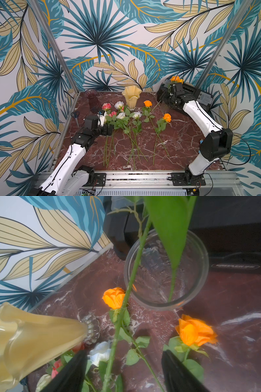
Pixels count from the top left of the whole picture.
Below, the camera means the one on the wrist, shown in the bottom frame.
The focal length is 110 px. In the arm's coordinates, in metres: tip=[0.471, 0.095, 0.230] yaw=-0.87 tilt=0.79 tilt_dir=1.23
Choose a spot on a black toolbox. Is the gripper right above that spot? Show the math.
Black toolbox: pixel (240, 229)
Where the gripper would land: (162, 329)
Gap right in the image ~ 0.108 m
Gap up in the image ~ 0.112 m
Image right, in the arm's axes = (cos(yaw), sin(yaw)) = (cos(-0.87), sin(-0.87)) = (0.645, -0.764)
Image up, in the arm's axes = (-sin(yaw), cos(yaw)) = (0.764, 0.645)
Move = gap right * image right + gap up * image up = 0.108 * (0.645, -0.764) + 0.112 * (0.764, 0.645) = (0.155, -0.010) m
New position = tip + move = (0.471, 0.095) + (0.155, -0.010) = (0.626, 0.085) m
Length of the move = sqrt(0.155**2 + (-0.010)**2) = 0.155 m
Lined up (within 0.02 m)? 0.155 >= 0.02, so no
